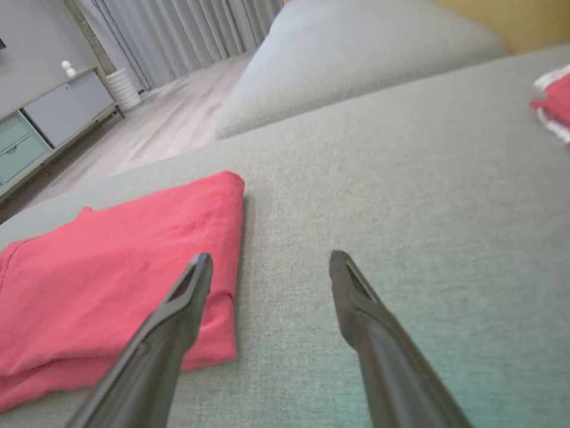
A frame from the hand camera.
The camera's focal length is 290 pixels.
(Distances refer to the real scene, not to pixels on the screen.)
How far would I have to move to get from pixel column 56, row 89 to pixel column 266, row 214 in a straight line?
Roughly 2.769 m in a straight line.
What depth would a depth sensor at the camera report for pixel column 56, row 89?
It's about 2.161 m away.
Tell me how far into the scene pixel column 266, row 214 sits, measured from the camera.
It's roughly 0.226 m from the lens.
Looking at this photo, what's the depth of pixel column 31, row 136?
Around 1.925 m.
the depth at pixel column 182, row 244?
About 0.177 m.
What distance separates pixel column 491, row 335 from pixel column 243, row 129?
My estimate is 0.529 m.
Need the closer of pixel column 491, row 335 and pixel column 388, row 337 to the camera.
I'd say pixel column 388, row 337.
Work out how far pixel column 243, row 129 is from the camera's viewpoint.
Estimated at 0.578 m.
